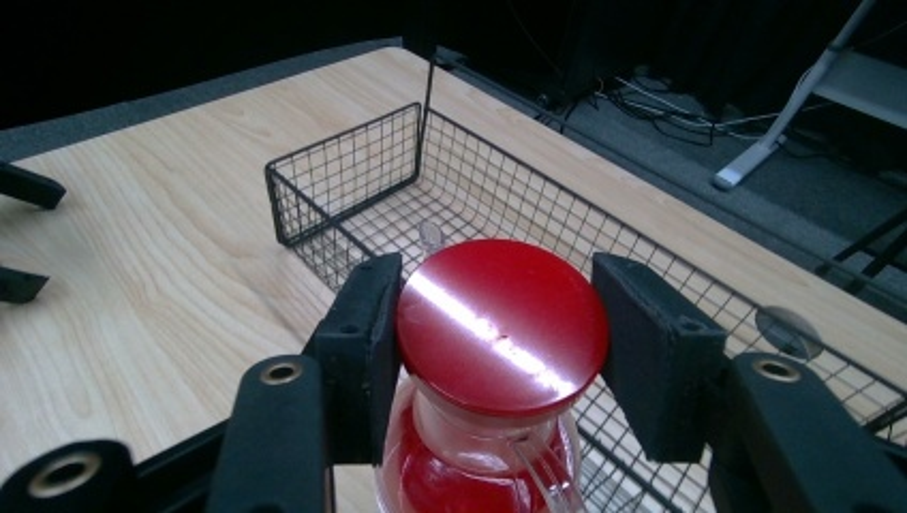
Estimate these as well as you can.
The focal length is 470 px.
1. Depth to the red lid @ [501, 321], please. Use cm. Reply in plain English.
Looking through the camera, the red lid @ [501, 321] is about 8.0 cm away.
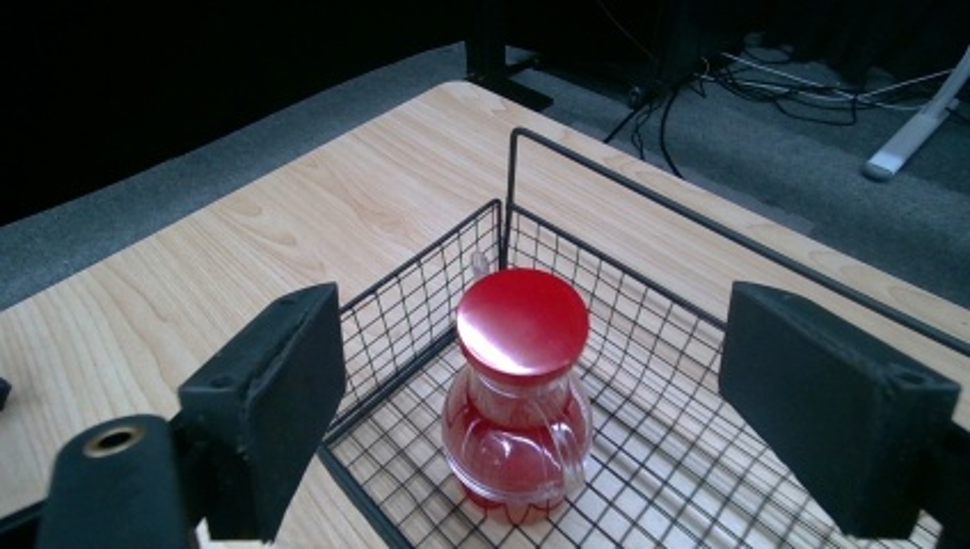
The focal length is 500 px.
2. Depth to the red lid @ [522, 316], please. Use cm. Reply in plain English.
Looking through the camera, the red lid @ [522, 316] is about 15.9 cm away.
